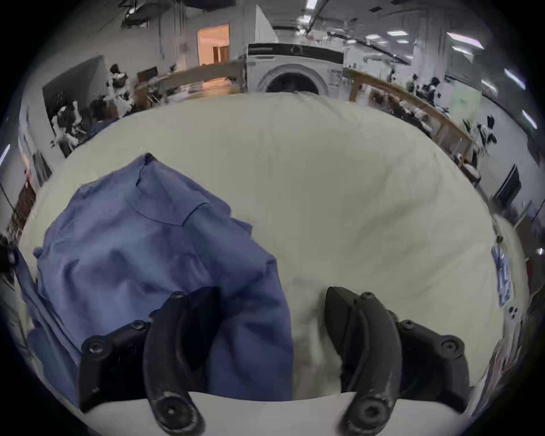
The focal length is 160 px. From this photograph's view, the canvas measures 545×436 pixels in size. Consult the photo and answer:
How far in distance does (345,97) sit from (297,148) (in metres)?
1.025

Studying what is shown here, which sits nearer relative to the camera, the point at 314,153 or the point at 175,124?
the point at 314,153

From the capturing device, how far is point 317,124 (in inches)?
11.05

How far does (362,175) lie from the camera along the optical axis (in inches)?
7.30

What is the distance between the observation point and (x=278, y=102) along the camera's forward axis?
1.293 feet

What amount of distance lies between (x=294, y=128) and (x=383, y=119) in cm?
41.7

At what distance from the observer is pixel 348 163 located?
200 millimetres

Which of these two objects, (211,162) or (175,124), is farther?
(175,124)

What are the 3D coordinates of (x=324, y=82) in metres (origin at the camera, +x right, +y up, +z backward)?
(0.319, 0.837, -0.728)

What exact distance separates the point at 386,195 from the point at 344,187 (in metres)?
0.059

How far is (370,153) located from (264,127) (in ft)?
0.621

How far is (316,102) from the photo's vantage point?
1.378ft

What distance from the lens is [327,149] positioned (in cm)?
21.8

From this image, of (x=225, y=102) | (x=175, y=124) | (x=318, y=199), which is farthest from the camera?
(x=225, y=102)

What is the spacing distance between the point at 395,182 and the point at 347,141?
0.112m

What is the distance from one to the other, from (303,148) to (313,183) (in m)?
0.076

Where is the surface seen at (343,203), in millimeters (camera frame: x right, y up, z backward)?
(74, 16, -158)

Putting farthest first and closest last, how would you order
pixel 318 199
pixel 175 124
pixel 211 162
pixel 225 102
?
pixel 225 102 → pixel 175 124 → pixel 211 162 → pixel 318 199

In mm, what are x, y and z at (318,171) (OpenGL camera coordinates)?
(56, 56, -186)

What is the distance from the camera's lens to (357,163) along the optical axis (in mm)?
201

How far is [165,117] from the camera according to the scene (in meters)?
0.371

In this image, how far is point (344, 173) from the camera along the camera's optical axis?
18.6 centimetres

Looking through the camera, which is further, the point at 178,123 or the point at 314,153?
the point at 178,123
